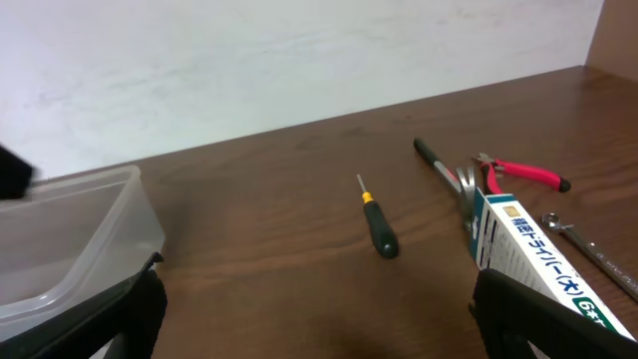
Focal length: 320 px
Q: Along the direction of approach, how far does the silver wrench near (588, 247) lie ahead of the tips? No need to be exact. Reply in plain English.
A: The approach depth from the fingertips to the silver wrench near (588, 247) is about 6 in.
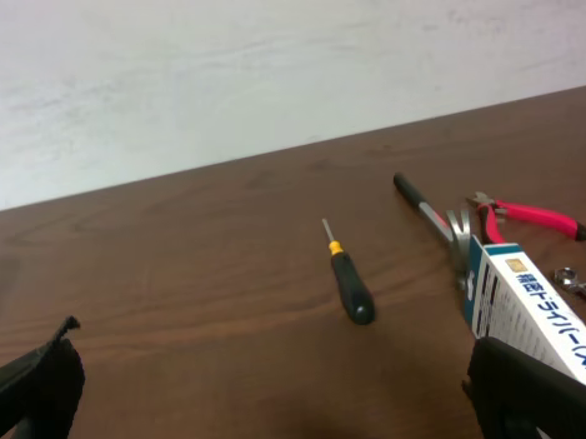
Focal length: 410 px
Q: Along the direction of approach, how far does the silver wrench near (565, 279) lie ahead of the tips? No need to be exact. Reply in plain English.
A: The approach depth from the fingertips to the silver wrench near (565, 279) is about 7 in.
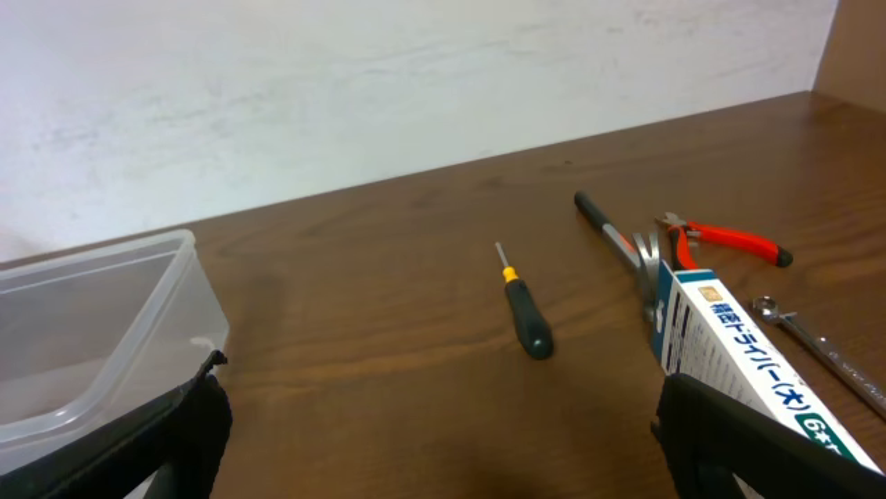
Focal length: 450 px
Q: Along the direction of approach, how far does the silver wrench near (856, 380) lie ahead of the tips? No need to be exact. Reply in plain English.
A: The approach depth from the fingertips to the silver wrench near (856, 380) is about 5 in.
